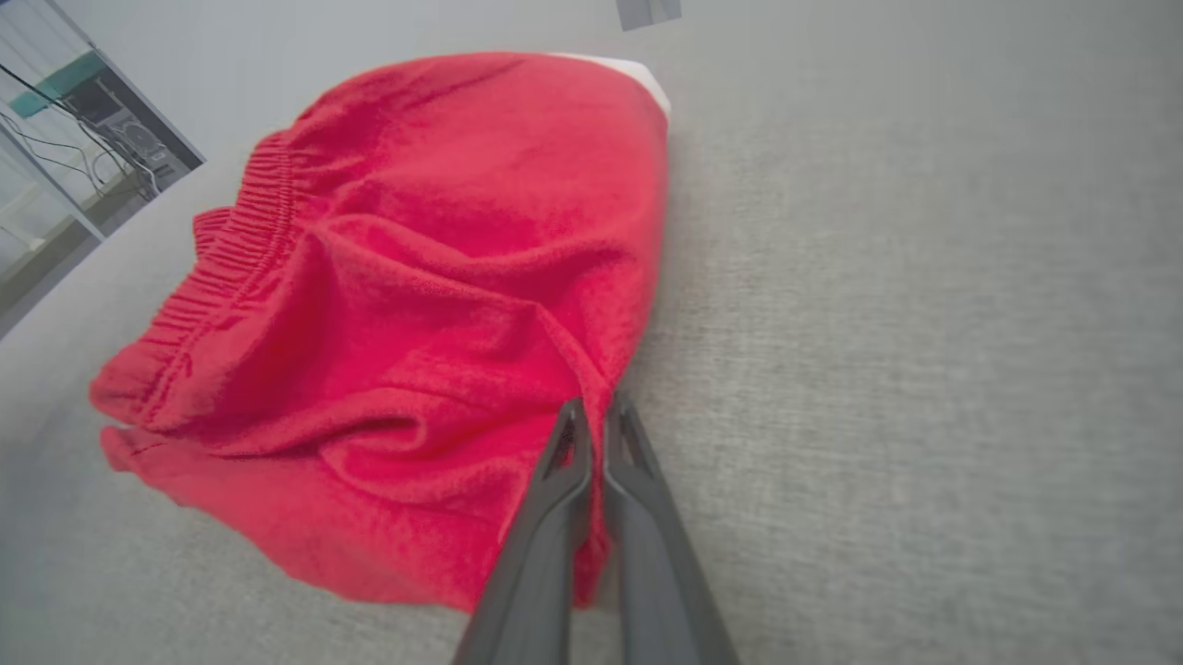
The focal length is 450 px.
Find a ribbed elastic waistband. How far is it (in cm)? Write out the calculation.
Pixel: (222, 262)
Edge pixels: (122, 420), (291, 172)
Apparent size = √((291 - 122)² + (420 - 172)²) = 300 px
Real size ≈ 10.1 cm
Depth = focal length × real size / apparent size = 450 × 10.1 / 300 = 15.2 cm
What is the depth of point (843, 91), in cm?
17.5
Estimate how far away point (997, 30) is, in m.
0.172
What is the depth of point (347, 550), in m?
0.107
